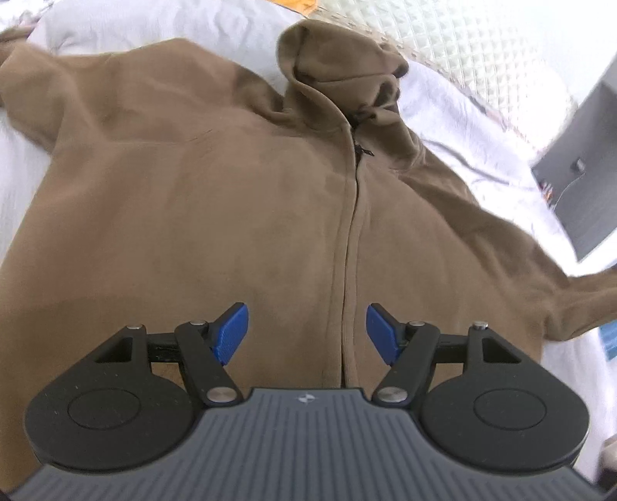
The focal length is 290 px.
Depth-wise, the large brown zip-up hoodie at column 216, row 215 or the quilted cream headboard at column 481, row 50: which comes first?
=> the large brown zip-up hoodie
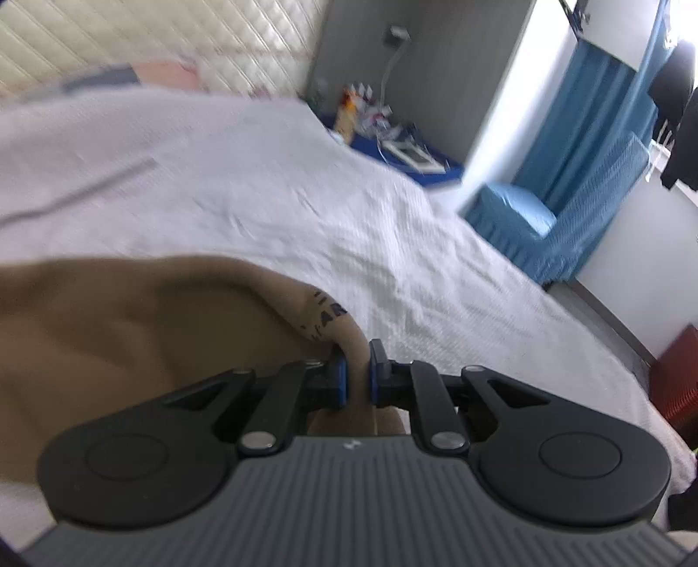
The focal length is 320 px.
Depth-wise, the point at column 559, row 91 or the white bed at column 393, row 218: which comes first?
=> the white bed at column 393, row 218
